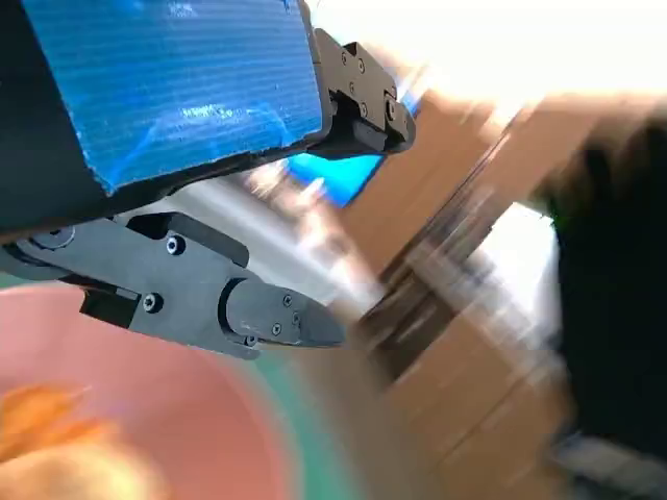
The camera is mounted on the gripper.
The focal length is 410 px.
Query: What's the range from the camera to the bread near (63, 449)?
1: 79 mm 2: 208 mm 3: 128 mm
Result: 2
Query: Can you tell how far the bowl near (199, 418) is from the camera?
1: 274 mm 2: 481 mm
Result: 1
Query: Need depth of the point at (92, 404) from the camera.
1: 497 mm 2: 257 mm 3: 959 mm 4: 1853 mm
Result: 2
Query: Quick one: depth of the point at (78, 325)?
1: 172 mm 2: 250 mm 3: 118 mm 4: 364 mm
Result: 2
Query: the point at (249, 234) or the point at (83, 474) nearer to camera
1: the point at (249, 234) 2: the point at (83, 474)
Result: 2
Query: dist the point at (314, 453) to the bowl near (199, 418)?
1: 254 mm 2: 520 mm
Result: 1
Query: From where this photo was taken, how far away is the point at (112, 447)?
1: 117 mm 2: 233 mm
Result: 2
